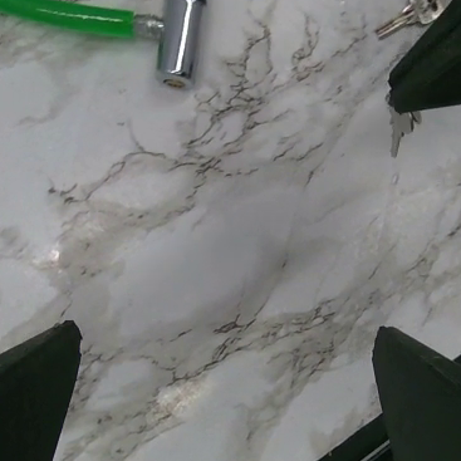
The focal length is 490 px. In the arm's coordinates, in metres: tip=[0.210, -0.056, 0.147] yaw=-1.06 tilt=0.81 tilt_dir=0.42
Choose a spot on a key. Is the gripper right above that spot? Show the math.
Key: at (423, 9)
Going straight down, the gripper lands at: (214, 295)
Error right in the picture ≈ 0.119 m
Error up in the picture ≈ 0.161 m
Picture right, in the arm's axes = (cos(yaw), sin(yaw)) = (cos(-1.06), sin(-1.06)) = (0.489, -0.872)
Picture up, in the arm's axes = (-sin(yaw), cos(yaw)) = (0.872, 0.489)
Move = error right * picture right + error up * picture up = 0.119 * (0.489, -0.872) + 0.161 * (0.872, 0.489) = (0.199, -0.025) m
Target = tip + move = (0.210, -0.056) + (0.199, -0.025) = (0.409, -0.081) m
Distance to move = sqrt(0.199^2 + (-0.025)^2) = 0.201 m
Lined up (within 0.02 m)? 0.201 >= 0.02, so no
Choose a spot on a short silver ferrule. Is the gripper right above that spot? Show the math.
Short silver ferrule: at (177, 55)
Going straight down, the gripper lands at: (214, 295)
Error right in the picture ≈ -0.018 m
Error up in the picture ≈ 0.123 m
Picture right, in the arm's axes = (cos(yaw), sin(yaw)) = (cos(-1.06), sin(-1.06)) = (0.489, -0.872)
Picture up, in the arm's axes = (-sin(yaw), cos(yaw)) = (0.872, 0.489)
Move = error right * picture right + error up * picture up = -0.018 * (0.489, -0.872) + 0.123 * (0.872, 0.489) = (0.098, 0.076) m
Target = tip + move = (0.210, -0.056) + (0.098, 0.076) = (0.308, 0.020) m
Distance to move = sqrt(0.098^2 + 0.076^2) = 0.124 m
Lined up (within 0.02 m)? 0.124 >= 0.02, so no
